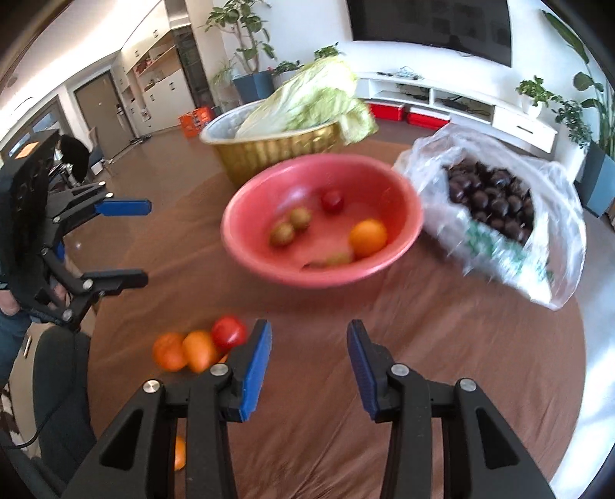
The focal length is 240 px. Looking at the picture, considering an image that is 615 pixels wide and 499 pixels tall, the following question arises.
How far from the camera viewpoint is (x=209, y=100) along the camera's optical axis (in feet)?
7.419

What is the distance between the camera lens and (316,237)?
0.870 ft

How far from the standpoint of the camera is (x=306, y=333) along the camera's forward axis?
0.651 ft

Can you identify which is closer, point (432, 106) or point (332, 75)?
point (332, 75)

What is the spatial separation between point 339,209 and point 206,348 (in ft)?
0.700

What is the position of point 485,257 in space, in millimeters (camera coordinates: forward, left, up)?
(167, -158, 8)

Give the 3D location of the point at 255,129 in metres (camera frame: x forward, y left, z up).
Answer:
(0.288, 0.076, 0.194)

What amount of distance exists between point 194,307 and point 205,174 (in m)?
1.639

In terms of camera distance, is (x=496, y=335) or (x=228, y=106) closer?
(x=496, y=335)

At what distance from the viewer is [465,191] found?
0.776 ft

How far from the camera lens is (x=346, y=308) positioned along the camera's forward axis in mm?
208

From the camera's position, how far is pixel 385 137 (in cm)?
143.0

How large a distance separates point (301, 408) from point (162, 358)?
0.127 m

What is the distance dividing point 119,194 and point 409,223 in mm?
2801

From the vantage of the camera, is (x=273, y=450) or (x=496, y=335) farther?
(x=496, y=335)

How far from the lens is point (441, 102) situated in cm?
130.5

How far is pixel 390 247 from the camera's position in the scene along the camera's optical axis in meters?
0.174

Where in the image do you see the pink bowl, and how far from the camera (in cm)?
(268,264), 17.8 cm
